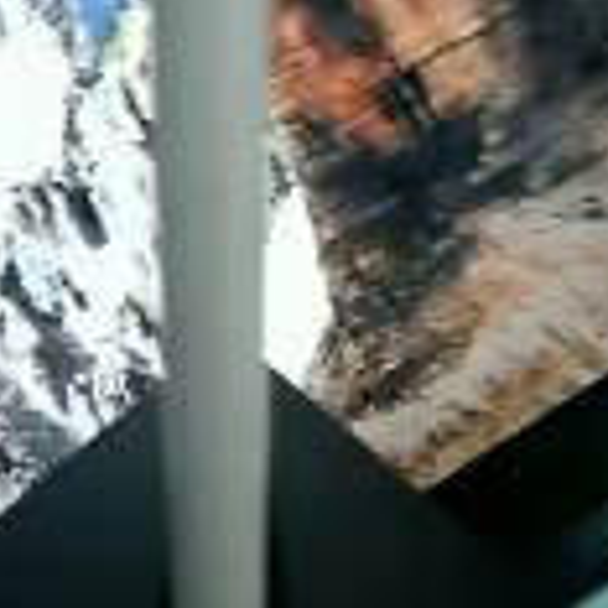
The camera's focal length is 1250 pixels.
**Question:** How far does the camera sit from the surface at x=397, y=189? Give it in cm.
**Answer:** Around 39.9 cm

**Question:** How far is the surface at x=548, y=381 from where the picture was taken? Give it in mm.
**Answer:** Around 422 mm

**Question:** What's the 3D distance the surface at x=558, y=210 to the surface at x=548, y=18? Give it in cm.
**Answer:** Around 6.1 cm

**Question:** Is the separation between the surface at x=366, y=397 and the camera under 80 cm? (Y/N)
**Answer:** Y

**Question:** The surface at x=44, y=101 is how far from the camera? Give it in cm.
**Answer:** Around 38.1 cm

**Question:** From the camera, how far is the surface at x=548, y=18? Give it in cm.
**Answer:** Around 39.0 cm

